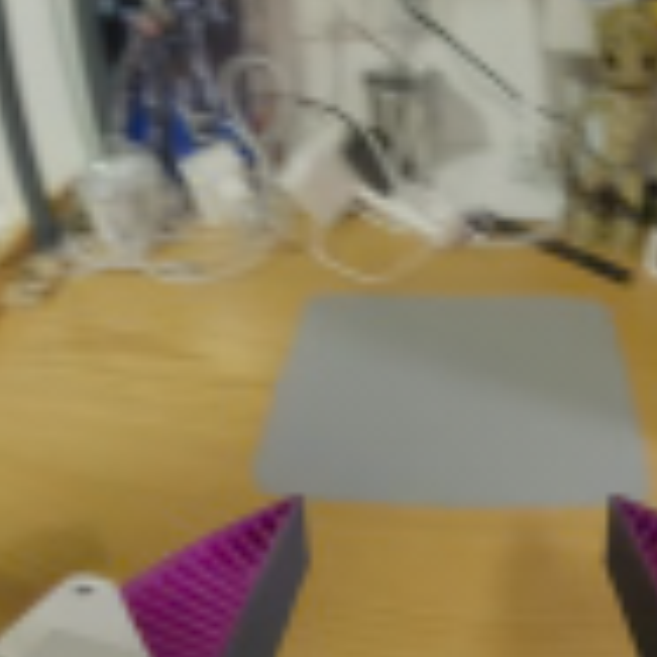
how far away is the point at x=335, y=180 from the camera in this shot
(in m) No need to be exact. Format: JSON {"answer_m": 0.61}
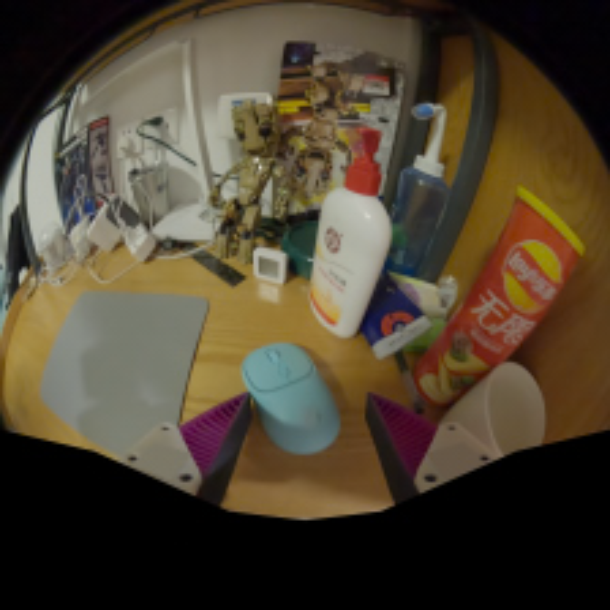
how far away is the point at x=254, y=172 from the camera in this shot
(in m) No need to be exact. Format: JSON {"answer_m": 0.30}
